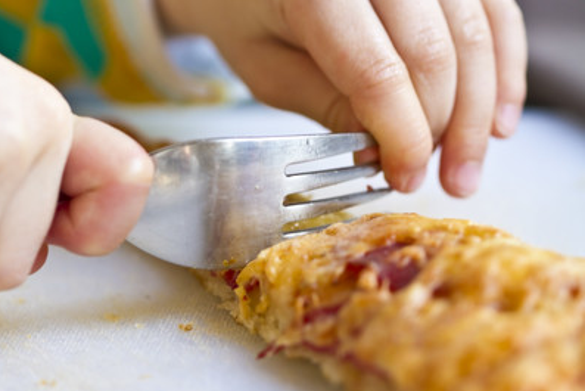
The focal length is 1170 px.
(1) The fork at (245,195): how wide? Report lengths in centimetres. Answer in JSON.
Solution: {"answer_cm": 2.7}
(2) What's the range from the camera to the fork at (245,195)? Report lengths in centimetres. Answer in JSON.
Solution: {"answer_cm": 26.5}
